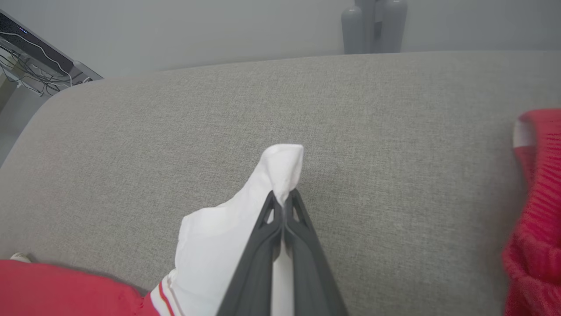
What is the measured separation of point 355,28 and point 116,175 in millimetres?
465

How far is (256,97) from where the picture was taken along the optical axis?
23.4 cm

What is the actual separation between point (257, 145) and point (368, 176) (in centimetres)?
9.8

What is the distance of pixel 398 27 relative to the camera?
0.407 m

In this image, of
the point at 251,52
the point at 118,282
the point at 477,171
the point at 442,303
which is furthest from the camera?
the point at 251,52

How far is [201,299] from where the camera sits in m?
0.134

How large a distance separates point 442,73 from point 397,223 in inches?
5.71

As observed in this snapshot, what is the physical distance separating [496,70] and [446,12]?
0.271 m

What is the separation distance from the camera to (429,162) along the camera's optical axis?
0.154 meters

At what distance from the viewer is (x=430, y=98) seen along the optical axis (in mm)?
181

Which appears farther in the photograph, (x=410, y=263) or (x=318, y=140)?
(x=318, y=140)

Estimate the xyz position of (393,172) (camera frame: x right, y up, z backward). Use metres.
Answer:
(0.082, -0.010, -0.158)

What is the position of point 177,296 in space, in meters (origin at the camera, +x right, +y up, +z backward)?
(-0.068, -0.092, -0.143)

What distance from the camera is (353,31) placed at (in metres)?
0.428

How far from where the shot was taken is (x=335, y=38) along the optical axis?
0.448 metres

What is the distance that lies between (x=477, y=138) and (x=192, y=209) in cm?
22.8

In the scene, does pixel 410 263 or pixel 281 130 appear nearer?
pixel 410 263

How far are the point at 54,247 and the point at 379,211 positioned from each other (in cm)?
31.5

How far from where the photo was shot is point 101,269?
18.6 centimetres

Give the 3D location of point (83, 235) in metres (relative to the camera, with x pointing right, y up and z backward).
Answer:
(-0.196, -0.077, -0.209)

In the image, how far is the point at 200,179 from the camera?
0.199 metres

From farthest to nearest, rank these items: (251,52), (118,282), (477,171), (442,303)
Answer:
(251,52) > (118,282) > (477,171) > (442,303)

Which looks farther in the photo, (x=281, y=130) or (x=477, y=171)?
(x=281, y=130)
